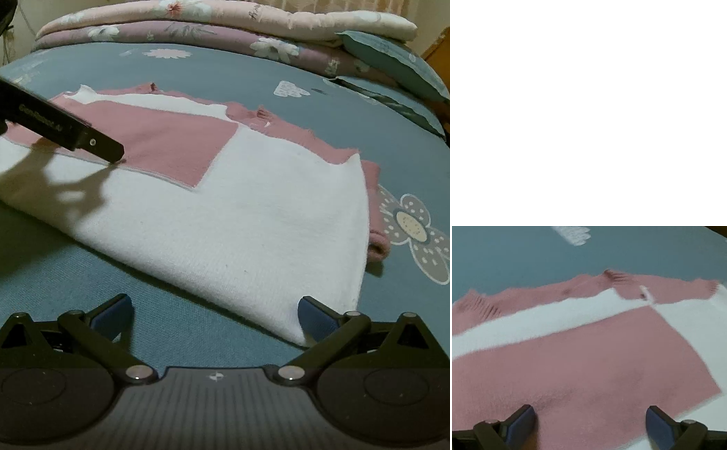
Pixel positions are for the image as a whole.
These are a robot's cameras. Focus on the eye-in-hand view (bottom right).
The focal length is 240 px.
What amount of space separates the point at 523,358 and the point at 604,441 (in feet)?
0.29

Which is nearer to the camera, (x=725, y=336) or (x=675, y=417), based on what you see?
(x=675, y=417)

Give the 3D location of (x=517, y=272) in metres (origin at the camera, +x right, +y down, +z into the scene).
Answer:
(-0.104, -0.095, 0.326)

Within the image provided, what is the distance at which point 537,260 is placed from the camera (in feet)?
1.17

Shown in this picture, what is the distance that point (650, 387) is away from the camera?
7.00 inches

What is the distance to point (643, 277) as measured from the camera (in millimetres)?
331

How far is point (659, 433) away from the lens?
0.12 meters

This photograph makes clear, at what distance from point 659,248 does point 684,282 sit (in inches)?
6.23

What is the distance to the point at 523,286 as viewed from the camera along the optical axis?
0.30 meters

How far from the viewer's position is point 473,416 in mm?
144

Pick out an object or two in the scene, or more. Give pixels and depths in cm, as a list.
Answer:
- blue bed sheet (496,259): 35.6 cm

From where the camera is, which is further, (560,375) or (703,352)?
(703,352)

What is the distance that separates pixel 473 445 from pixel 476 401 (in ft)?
0.22

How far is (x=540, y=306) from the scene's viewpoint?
0.23 meters

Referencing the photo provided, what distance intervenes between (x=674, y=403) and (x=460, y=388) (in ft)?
0.53

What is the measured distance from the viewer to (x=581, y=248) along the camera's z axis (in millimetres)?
404

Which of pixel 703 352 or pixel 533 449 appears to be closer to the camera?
pixel 533 449

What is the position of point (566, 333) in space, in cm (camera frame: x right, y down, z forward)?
(-2.0, -0.4, 20.9)
